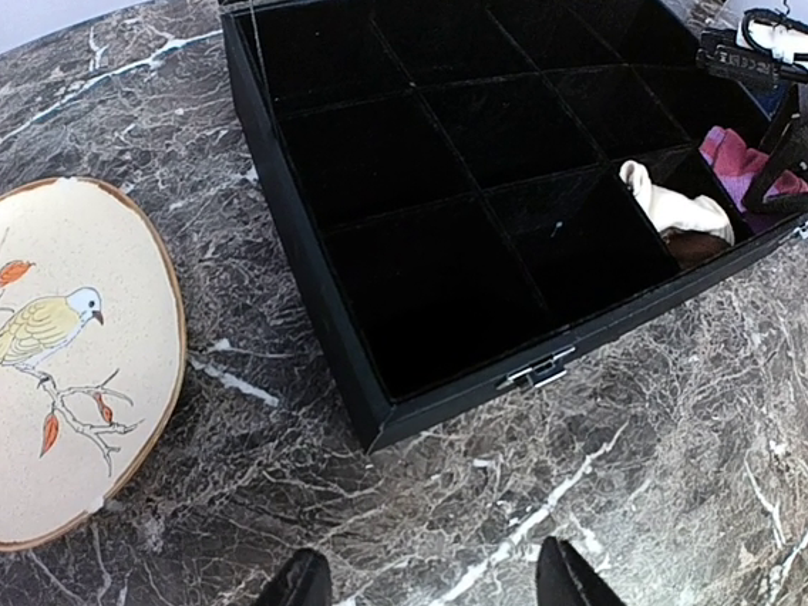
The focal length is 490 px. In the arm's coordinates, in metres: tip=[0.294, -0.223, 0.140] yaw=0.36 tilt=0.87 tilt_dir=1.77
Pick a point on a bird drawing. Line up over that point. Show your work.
Bird drawing: at (44, 325)
Going straight down, the gripper lands at: (378, 542)
Offset right in the image ≈ -0.182 m
Offset up in the image ≈ 0.090 m
Image right, in the arm's axes = (cos(yaw), sin(yaw)) = (cos(0.36), sin(0.36)) = (0.936, 0.352)
Image up, in the arm's axes = (-sin(yaw), cos(yaw)) = (-0.352, 0.936)
Move = offset right · image right + offset up · image up = -0.182 · (0.936, 0.352) + 0.090 · (-0.352, 0.936) = (-0.202, 0.020) m
New position = tip + move = (0.294, -0.223) + (-0.202, 0.020) = (0.092, -0.203) m
Length of the move = √((-0.202)² + 0.020²) = 0.203 m
Lined up to begin with (within 0.02 m)? 0.203 ≥ 0.02, so no
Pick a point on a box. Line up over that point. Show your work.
Box: at (360, 104)
Going straight down, the gripper lands at: (378, 542)
Offset right in the image ≈ -0.020 m
Offset up in the image ≈ 0.208 m
Image right, in the arm's axes = (cos(yaw), sin(yaw)) = (cos(0.36), sin(0.36)) = (0.936, 0.352)
Image up, in the arm's axes = (-sin(yaw), cos(yaw)) = (-0.352, 0.936)
Move = offset right · image right + offset up · image up = -0.020 · (0.936, 0.352) + 0.208 · (-0.352, 0.936) = (-0.092, 0.188) m
New position = tip + move = (0.294, -0.223) + (-0.092, 0.188) = (0.202, -0.035) m
Length of the move = √((-0.092)² + 0.188²) = 0.209 m
Lined up to begin with (within 0.02 m)? 0.209 ≥ 0.02, so no
